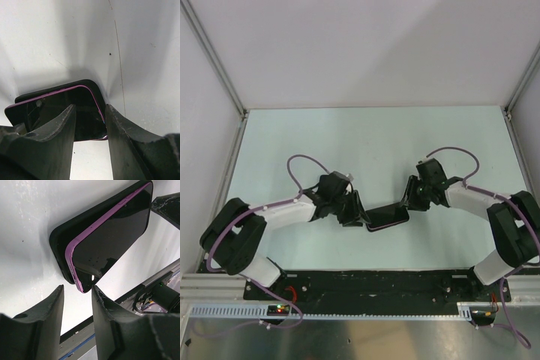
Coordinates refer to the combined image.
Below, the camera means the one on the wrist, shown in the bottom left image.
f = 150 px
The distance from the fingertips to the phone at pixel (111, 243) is 66 mm.
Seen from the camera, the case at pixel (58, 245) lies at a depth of 138 mm.
